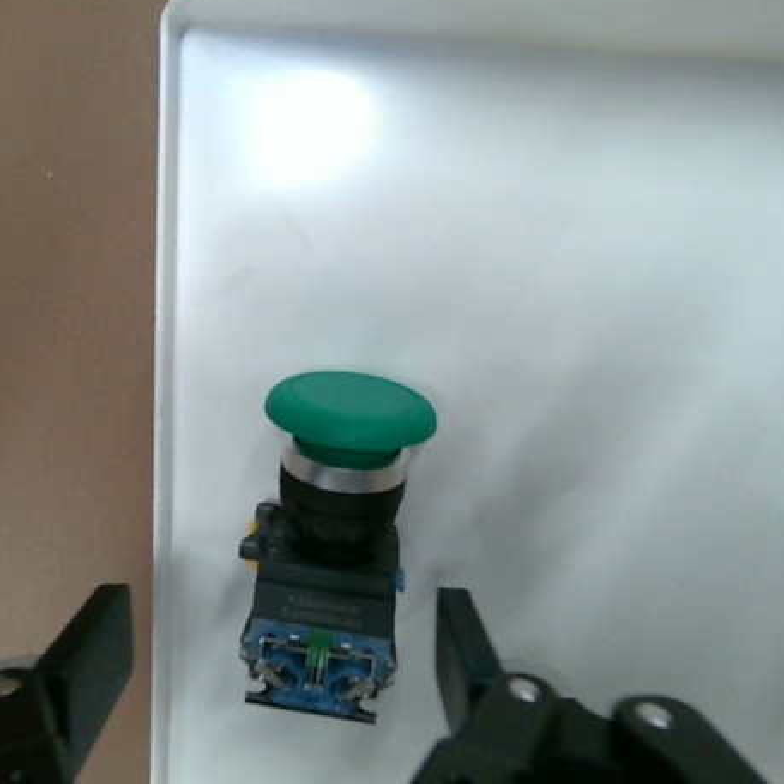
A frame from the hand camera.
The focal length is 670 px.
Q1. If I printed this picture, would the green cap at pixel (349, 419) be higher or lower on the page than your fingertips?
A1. The green cap at pixel (349, 419) is higher in the picture.

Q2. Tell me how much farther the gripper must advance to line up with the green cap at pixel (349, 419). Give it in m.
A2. About 0.014m, forward only.

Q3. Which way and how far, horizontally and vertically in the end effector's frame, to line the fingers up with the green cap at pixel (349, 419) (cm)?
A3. It's 1.5cm right and 4.7cm up in the gripper's frame.

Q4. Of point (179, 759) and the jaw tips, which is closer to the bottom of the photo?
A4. Point (179, 759) is closer to the bottom edge than the jaw tips.

